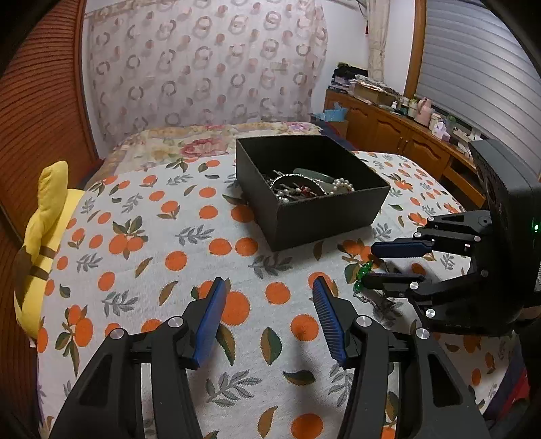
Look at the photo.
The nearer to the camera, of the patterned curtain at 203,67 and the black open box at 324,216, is the black open box.
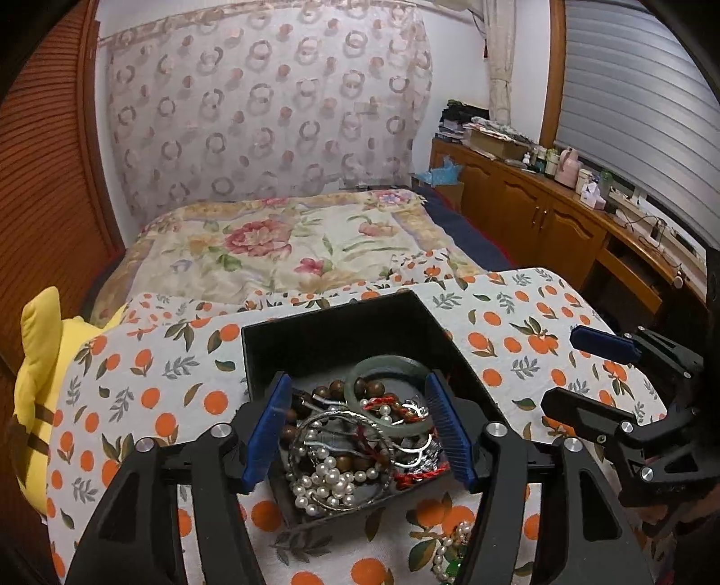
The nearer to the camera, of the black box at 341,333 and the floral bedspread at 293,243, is the black box.
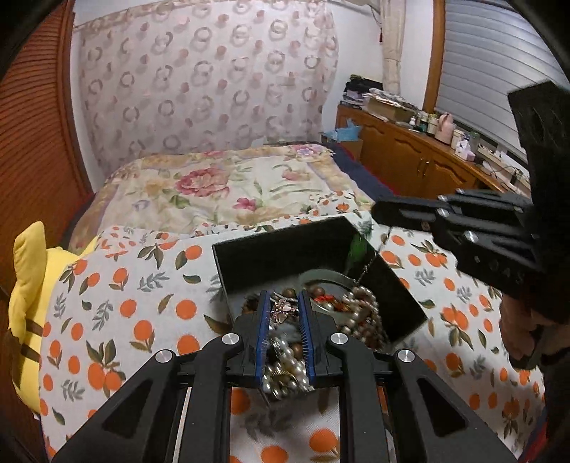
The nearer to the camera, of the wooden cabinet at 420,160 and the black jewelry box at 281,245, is the black jewelry box.
